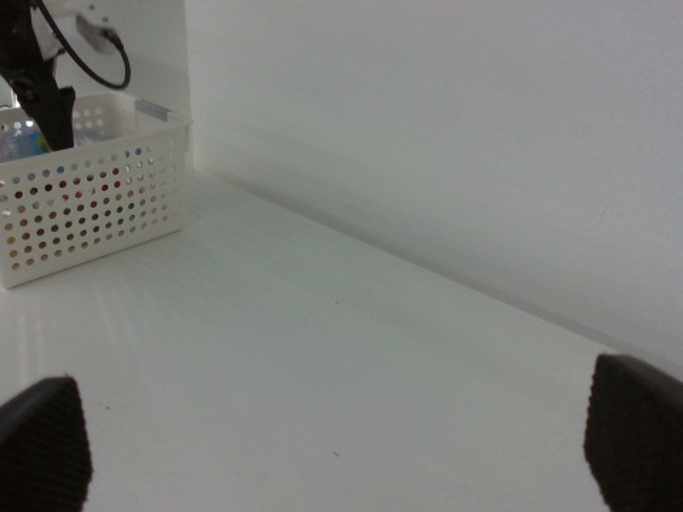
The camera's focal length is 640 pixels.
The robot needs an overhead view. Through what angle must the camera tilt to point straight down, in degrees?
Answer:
63°
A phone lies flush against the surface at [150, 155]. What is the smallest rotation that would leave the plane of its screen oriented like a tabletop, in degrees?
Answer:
87°
